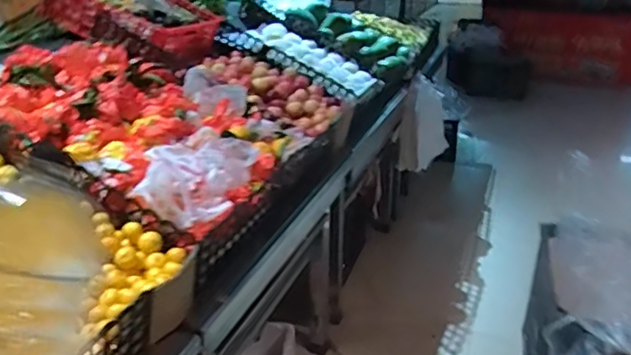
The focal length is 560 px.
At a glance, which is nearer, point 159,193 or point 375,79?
point 159,193

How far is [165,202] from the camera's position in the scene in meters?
1.07

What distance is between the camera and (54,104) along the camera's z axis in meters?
1.21

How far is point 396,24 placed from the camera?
264.3cm

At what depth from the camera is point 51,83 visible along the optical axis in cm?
125.6

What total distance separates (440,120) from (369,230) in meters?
0.64

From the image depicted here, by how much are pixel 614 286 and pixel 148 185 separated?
0.82 metres

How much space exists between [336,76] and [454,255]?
1122 mm

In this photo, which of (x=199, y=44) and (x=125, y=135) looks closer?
(x=125, y=135)

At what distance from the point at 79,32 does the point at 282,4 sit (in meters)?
0.78

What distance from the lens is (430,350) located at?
2073 millimetres

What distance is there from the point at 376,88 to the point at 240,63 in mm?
483

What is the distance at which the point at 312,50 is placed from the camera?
6.760 feet

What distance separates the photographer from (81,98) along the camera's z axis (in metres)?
1.25

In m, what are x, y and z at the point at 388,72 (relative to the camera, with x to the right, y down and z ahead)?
(0.272, -0.389, 2.097)

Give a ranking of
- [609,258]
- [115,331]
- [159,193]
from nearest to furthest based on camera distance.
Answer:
[115,331], [609,258], [159,193]

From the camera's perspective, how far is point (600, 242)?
1009mm

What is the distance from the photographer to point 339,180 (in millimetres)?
1686

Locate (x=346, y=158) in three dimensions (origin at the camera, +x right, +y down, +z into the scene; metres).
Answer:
(0.095, -0.057, 1.720)

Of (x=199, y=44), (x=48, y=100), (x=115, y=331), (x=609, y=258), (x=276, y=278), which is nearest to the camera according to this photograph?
(x=115, y=331)

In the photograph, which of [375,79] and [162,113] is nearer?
[162,113]

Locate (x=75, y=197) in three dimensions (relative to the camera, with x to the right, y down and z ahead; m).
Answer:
(-0.448, 0.038, 1.054)

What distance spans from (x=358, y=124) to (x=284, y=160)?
48.3cm
